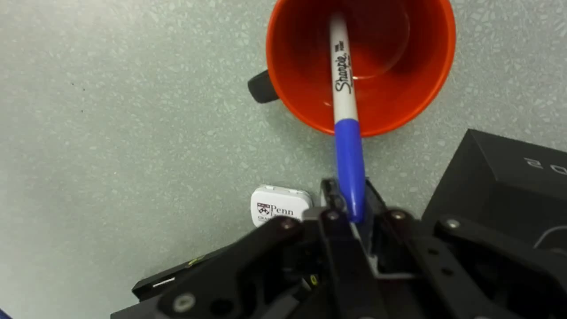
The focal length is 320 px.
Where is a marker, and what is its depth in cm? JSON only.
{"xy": [347, 127], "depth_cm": 16.8}
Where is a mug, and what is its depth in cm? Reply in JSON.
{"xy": [402, 38], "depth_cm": 21.5}
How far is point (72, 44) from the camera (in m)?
0.31
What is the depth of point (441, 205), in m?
0.25
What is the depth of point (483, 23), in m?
0.21
